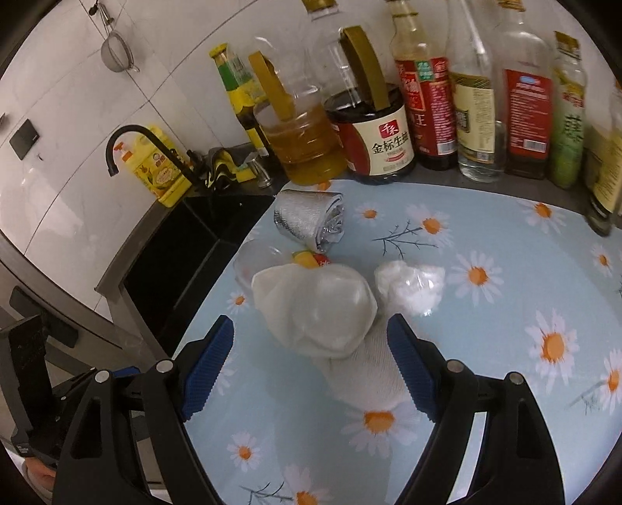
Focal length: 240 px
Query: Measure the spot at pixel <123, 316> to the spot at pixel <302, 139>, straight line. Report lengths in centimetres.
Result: Around 50.8 cm, point to point.
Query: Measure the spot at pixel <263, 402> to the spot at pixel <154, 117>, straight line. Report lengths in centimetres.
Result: Around 80.2 cm, point to point.
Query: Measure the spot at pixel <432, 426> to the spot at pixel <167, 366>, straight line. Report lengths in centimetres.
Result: Around 17.5 cm, point to point.
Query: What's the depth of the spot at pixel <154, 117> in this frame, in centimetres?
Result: 53.6 cm.
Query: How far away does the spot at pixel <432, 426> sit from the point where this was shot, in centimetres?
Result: It's about 12.5 cm away.
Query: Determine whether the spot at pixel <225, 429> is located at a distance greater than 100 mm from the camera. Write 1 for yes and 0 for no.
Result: 1
